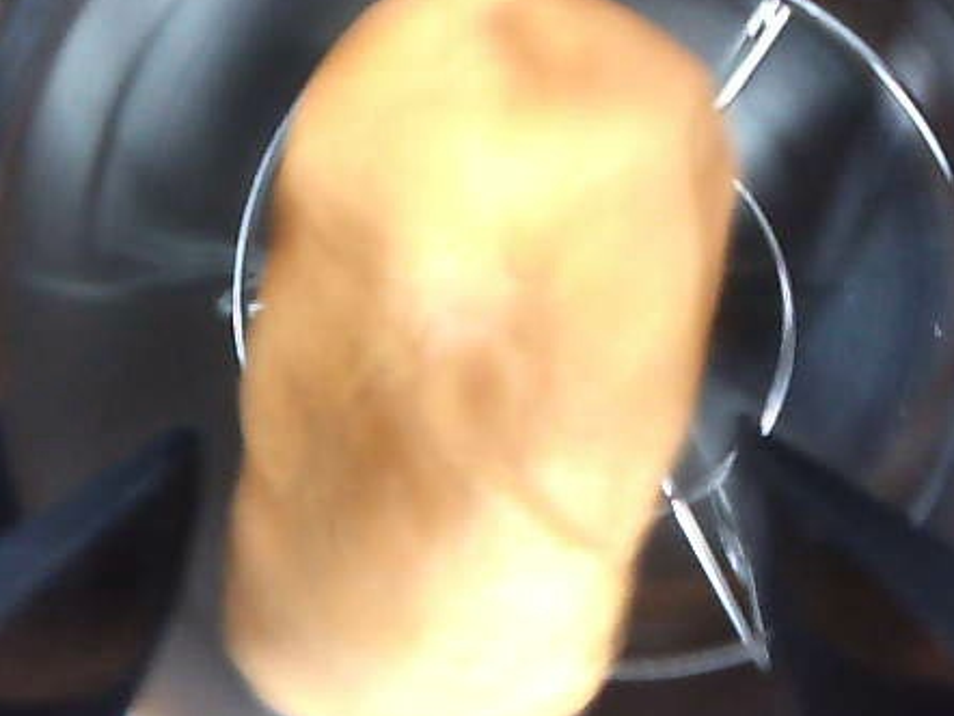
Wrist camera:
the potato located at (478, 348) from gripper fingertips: 0.03 meters
